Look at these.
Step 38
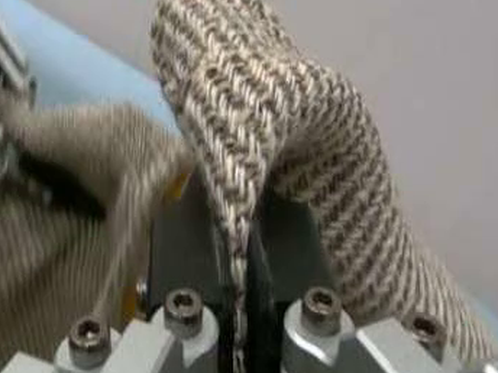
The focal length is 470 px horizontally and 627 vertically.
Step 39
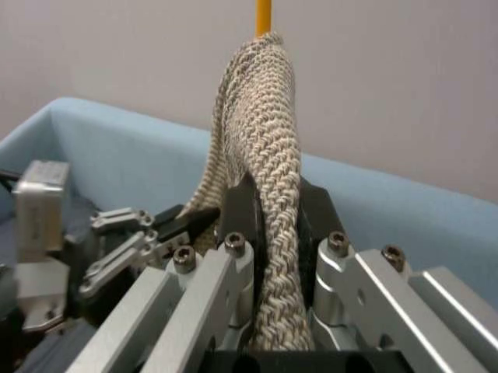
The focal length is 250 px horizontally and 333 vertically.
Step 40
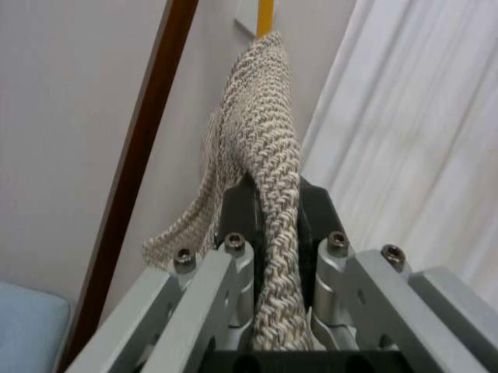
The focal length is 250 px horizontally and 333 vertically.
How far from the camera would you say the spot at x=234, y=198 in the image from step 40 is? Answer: 116 mm.
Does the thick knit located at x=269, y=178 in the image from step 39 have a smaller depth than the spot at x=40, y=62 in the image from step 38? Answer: Yes.
